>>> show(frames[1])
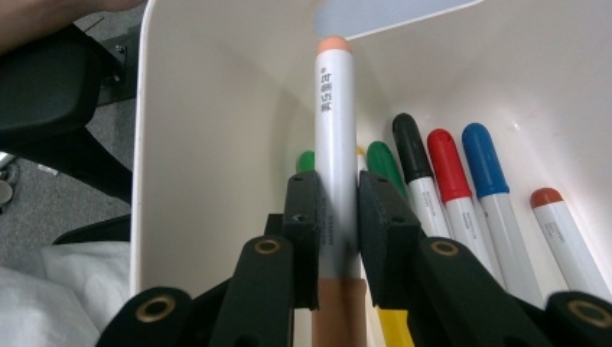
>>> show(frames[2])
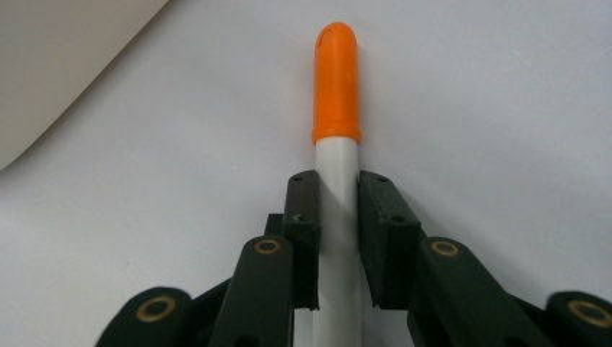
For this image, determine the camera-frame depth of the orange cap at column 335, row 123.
approximately 92 millimeters
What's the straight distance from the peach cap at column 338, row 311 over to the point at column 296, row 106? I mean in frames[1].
approximately 126 millimeters
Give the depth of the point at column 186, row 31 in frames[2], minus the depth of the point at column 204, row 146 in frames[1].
30 millimeters
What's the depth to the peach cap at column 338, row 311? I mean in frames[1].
approximately 83 millimeters
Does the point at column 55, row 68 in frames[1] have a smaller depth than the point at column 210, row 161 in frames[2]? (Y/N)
N
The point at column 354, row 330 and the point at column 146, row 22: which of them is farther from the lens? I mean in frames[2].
the point at column 146, row 22
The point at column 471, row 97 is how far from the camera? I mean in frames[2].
approximately 123 millimeters
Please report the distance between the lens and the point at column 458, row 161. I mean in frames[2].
approximately 117 millimeters
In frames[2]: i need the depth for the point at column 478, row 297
approximately 54 millimeters
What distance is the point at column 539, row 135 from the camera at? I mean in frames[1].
approximately 188 millimeters
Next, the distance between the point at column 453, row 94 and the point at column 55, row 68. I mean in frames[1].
approximately 311 millimeters
